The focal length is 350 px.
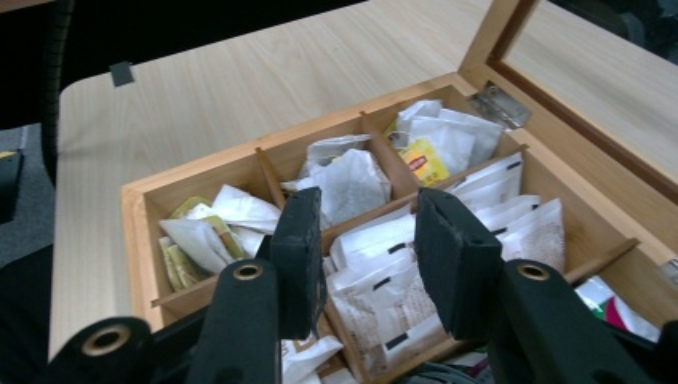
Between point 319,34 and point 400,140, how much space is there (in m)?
0.270

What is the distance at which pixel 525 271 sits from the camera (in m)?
0.069

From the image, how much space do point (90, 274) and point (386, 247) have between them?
0.701 ft

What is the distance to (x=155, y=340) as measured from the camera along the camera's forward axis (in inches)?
2.37

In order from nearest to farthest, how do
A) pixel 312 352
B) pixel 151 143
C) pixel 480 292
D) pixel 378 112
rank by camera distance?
pixel 480 292 → pixel 312 352 → pixel 378 112 → pixel 151 143

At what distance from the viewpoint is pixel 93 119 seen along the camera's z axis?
349 mm

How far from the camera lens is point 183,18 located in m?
0.838

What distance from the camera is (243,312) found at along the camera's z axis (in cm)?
5.8

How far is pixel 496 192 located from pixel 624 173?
0.059 metres

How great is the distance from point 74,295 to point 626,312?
0.319 m

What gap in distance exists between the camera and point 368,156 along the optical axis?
0.700 feet

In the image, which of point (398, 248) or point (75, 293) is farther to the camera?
point (75, 293)

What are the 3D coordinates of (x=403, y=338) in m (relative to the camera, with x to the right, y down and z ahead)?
(0.026, 0.059, 0.138)

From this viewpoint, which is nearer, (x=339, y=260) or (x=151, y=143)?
(x=339, y=260)

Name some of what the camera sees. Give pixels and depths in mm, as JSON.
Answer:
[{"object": "white paper tea sachets", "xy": [376, 277], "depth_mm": 166}]

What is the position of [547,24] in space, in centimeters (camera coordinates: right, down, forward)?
(25.7, -20.4, 42.2)

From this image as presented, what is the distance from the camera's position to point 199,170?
19.8 centimetres

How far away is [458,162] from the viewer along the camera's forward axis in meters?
0.211
